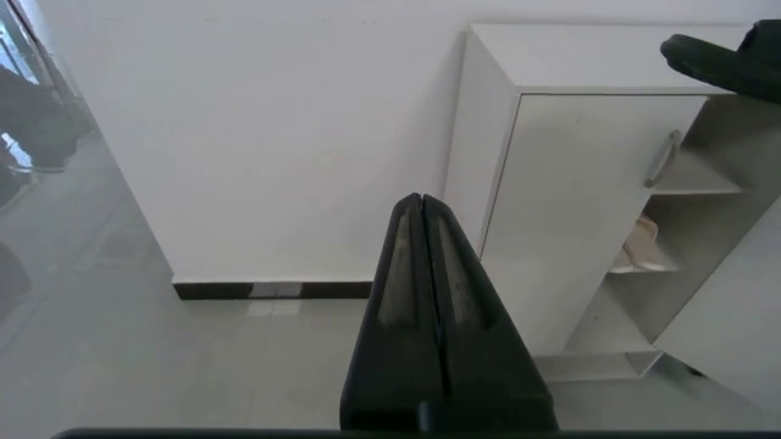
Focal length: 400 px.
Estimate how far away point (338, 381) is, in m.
1.005
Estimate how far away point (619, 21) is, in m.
0.728
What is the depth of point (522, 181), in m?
0.609
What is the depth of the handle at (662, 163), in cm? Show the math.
Real size ≈ 9.3 cm
Endpoints: (651, 187), (679, 131)
Size in the image = √((679 - 651)² + (187 - 131)²) = 63 px
Depth = focal length × real size / size in the image = 400 × 9.3 / 63 = 59.0 cm
